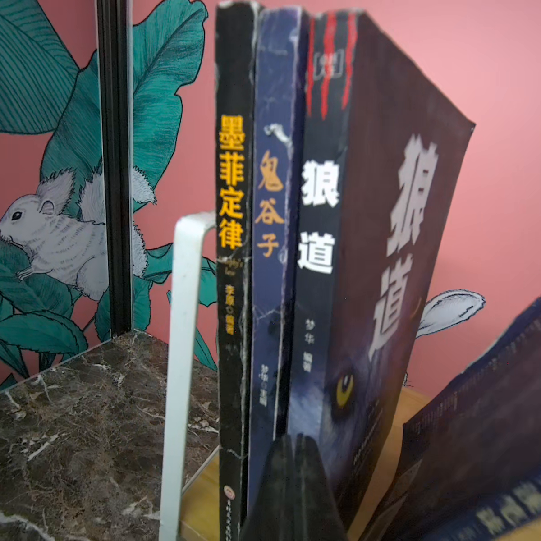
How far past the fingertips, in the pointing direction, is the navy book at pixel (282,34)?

35 millimeters

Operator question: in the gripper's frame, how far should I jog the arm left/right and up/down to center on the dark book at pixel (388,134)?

right: 34 millimeters / up: 83 millimeters

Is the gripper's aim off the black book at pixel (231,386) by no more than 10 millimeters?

nope

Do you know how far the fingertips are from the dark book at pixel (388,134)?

101 millimeters

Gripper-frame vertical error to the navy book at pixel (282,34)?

up: 105 millimeters

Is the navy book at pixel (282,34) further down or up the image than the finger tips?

up

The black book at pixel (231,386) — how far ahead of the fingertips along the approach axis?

26 millimeters

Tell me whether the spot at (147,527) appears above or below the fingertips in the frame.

below

